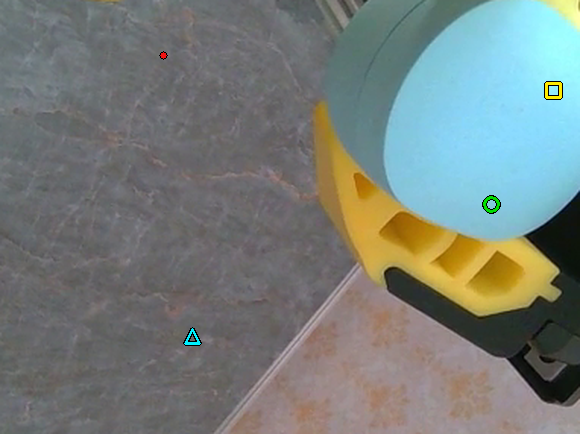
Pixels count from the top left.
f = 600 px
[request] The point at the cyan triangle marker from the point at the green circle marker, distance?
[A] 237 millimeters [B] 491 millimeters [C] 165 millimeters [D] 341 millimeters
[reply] B
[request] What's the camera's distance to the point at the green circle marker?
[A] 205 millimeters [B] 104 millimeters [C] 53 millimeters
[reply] B
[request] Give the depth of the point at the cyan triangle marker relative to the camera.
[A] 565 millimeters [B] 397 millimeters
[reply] A
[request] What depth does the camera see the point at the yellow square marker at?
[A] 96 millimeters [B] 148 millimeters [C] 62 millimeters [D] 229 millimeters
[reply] A
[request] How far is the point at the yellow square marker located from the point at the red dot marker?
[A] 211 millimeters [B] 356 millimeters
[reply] B
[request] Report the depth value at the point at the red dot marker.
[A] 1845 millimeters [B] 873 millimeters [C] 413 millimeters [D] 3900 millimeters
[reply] C
